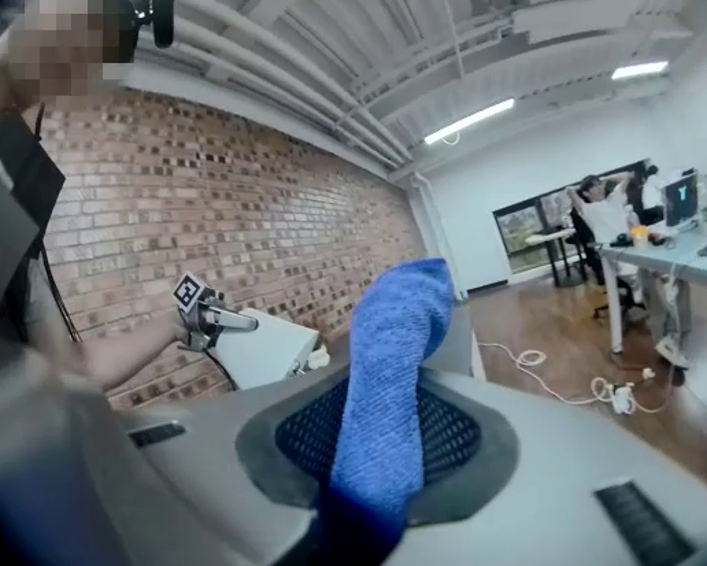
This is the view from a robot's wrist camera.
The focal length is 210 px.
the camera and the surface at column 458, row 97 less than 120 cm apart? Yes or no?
No.

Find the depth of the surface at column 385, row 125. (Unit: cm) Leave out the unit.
205

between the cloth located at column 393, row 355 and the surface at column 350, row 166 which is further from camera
surface at column 350, row 166

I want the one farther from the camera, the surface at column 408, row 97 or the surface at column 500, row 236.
surface at column 500, row 236

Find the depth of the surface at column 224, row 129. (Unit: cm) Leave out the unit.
102

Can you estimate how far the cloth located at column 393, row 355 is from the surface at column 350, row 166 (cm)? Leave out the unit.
257

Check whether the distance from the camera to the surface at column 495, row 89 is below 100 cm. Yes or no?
No.

